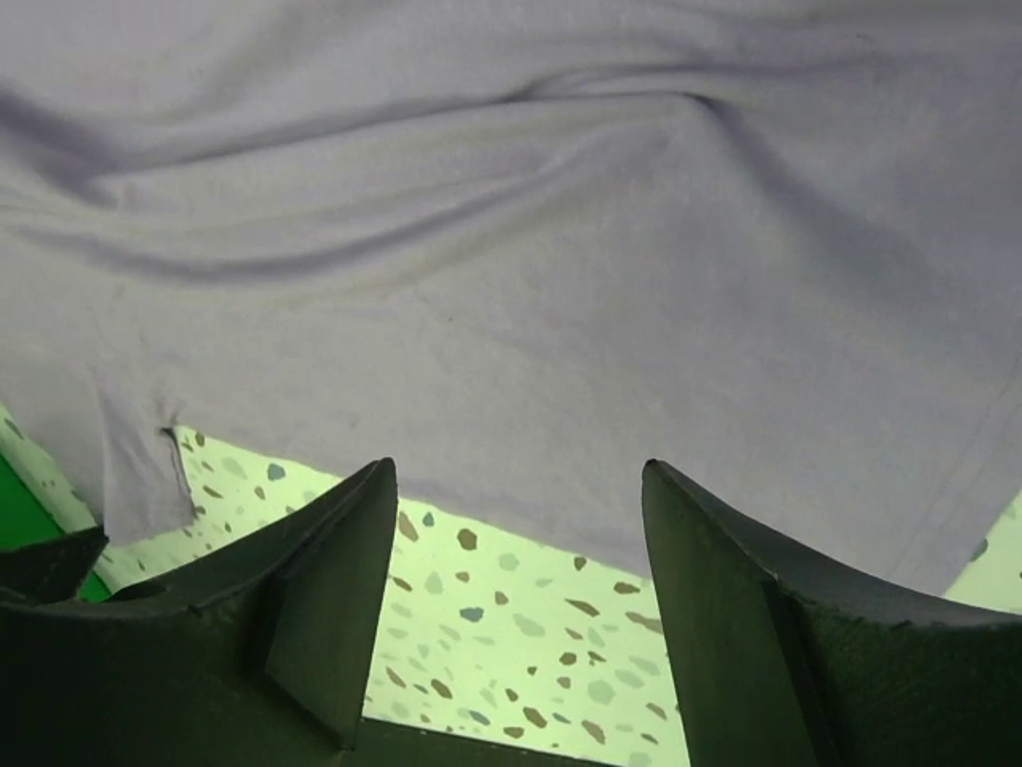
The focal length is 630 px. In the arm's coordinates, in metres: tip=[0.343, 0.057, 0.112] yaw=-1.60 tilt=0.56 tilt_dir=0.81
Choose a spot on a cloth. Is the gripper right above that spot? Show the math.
Cloth: at (522, 248)
Where the gripper would land: (638, 317)
Error right in the picture ≈ -0.047 m
Error up in the picture ≈ 0.020 m
Picture right, in the arm's axes = (cos(yaw), sin(yaw)) = (cos(-1.60), sin(-1.60)) = (-0.029, -1.000)
Picture up, in the arm's axes = (-sin(yaw), cos(yaw)) = (1.000, -0.029)
Move = error right × picture right + error up × picture up = -0.047 × (-0.029, -1.000) + 0.020 × (1.000, -0.029) = (0.021, 0.046) m
Target = tip + move = (0.343, 0.057) + (0.021, 0.046) = (0.364, 0.103) m
Length of the move = √(0.021² + 0.046²) = 0.051 m
Lined up (within 0.02 m)? 0.051 ≥ 0.02, so no
